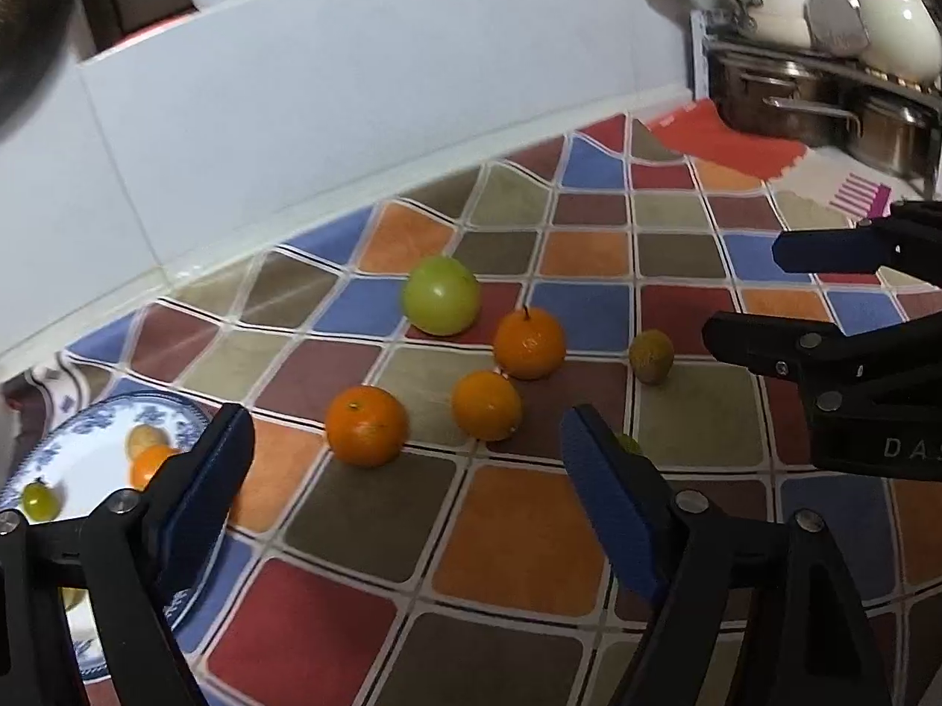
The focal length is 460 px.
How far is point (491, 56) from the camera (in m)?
0.409
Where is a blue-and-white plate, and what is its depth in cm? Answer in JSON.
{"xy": [82, 461], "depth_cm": 25.0}
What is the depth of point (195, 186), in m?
0.342
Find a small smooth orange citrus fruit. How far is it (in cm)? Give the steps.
Position in the image: (529, 340)
Edge pixels: (503, 318), (555, 369)
Apparent span = √((555 - 503)² + (369 - 318)²) = 73 px
True span ≈ 4.0 cm
Depth = focal length × true span / apparent span = 460 × 4.0 / 73 = 25.2 cm
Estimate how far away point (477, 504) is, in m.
0.191
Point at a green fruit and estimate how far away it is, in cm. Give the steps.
Position in the image: (442, 293)
Edge pixels: (409, 276), (474, 319)
Apparent span = √((474 - 409)² + (319 - 276)²) = 78 px
True span ≈ 4.8 cm
Depth = focal length × true span / apparent span = 460 × 4.8 / 78 = 28.3 cm
